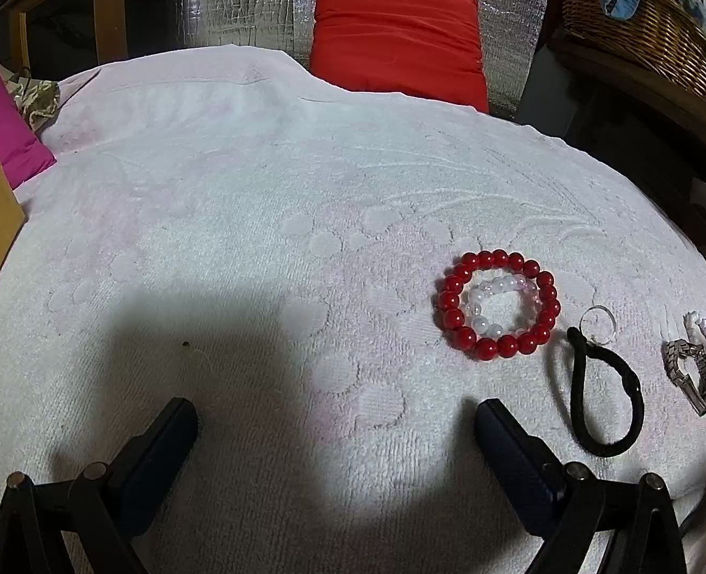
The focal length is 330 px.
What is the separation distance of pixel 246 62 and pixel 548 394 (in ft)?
1.659

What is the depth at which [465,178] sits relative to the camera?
0.227 m

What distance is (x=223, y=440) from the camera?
88 mm

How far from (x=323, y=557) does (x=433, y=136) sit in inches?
12.99

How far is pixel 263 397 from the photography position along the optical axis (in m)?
0.100

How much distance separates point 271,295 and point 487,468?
10.4cm

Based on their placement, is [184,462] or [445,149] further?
[445,149]

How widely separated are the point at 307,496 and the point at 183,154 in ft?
0.850

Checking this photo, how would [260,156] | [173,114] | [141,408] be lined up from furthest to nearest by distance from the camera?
[173,114], [260,156], [141,408]

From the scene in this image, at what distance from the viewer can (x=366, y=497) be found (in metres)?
0.080

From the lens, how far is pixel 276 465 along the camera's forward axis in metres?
0.085

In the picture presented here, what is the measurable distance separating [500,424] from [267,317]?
0.299 ft

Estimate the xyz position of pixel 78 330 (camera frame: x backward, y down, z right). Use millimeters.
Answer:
(-105, 17, -120)

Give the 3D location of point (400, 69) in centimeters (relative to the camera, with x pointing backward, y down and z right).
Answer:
(-55.3, -44.3, 10.1)

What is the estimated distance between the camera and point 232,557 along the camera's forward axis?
0.063 m

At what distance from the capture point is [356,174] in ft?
0.675

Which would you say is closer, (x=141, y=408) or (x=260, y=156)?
(x=141, y=408)

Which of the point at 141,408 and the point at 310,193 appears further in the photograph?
the point at 310,193

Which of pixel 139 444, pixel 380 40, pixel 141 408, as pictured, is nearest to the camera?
pixel 139 444

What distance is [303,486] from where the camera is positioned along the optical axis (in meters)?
0.081

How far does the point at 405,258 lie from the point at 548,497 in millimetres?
116

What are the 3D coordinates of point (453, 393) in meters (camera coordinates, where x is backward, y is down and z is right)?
(-0.106, 0.037, 0.036)

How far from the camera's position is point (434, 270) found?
14.7 cm
